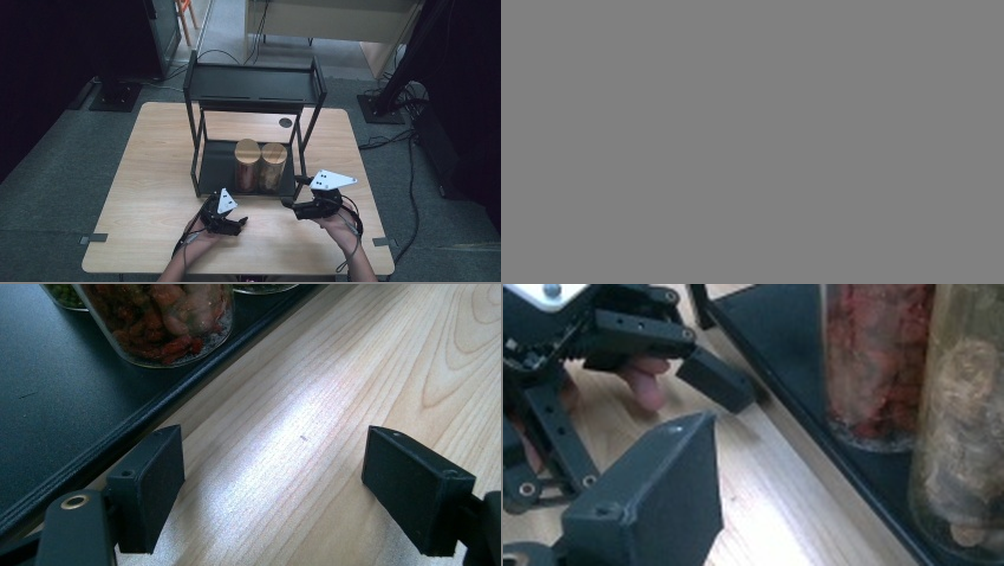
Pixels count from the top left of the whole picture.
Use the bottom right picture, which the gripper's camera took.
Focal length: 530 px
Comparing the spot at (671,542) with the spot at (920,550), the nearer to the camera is the spot at (671,542).
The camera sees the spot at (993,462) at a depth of 6.5 inches.
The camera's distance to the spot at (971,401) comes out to 6.1 inches.
